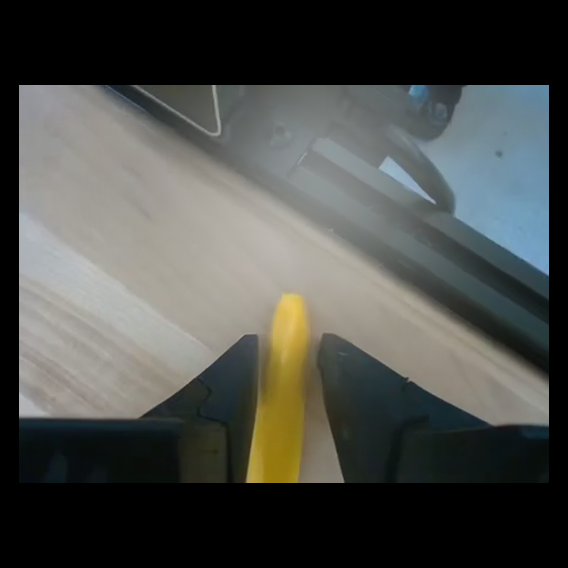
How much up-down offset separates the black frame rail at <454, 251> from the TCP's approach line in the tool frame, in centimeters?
up 2.8 cm

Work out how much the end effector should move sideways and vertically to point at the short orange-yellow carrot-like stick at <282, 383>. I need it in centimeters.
left 0.3 cm, down 0.7 cm

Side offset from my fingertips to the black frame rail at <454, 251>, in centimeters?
right 5.2 cm

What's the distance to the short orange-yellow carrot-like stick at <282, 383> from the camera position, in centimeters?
10.4 cm

